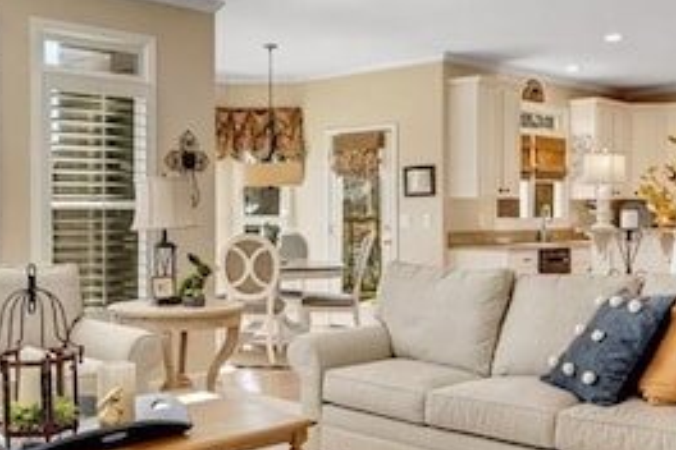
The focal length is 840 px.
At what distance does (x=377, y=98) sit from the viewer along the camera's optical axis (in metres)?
8.76

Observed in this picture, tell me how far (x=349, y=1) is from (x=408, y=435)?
3.44 metres

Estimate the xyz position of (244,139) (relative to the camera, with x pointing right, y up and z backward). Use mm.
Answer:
(-1070, 960, -9330)

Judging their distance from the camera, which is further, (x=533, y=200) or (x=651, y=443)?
(x=533, y=200)

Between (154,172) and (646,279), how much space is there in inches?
125

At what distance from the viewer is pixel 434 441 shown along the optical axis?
3708 mm

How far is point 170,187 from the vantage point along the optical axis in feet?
16.1

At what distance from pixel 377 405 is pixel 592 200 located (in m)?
6.95

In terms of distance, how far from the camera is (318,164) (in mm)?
9305

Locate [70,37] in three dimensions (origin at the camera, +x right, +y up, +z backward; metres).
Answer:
(-1.71, 1.20, -5.16)

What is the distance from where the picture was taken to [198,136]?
5.92 m

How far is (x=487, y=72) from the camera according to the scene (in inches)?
347

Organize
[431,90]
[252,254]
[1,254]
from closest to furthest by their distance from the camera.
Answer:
[1,254], [252,254], [431,90]

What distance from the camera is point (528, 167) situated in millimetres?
8965

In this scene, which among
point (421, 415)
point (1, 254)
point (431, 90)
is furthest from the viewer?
point (431, 90)

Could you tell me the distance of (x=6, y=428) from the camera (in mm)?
2470

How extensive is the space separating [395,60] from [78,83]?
3.96 meters

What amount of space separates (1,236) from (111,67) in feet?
4.55

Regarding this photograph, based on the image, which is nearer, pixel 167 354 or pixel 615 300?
pixel 615 300

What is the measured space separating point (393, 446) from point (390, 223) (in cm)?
500

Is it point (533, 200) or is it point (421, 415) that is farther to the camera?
point (533, 200)

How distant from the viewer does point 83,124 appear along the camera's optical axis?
5241 millimetres

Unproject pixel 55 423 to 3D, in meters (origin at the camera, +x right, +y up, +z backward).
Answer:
(-0.88, -0.62, -2.54)
